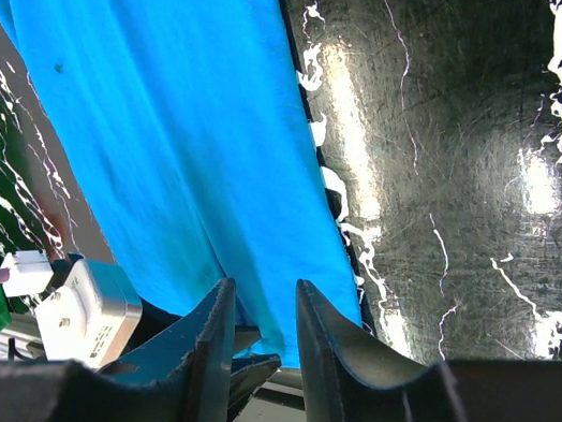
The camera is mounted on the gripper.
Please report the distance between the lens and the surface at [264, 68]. Roughly 22.3 centimetres.
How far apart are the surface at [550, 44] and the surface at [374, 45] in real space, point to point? Around 7.0 centimetres, point to point.
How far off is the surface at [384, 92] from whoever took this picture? Approximately 20.6 centimetres.
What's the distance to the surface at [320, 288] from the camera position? Looks like 28.2 centimetres.
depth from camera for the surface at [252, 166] Roughly 26.0 centimetres.
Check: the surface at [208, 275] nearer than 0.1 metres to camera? No
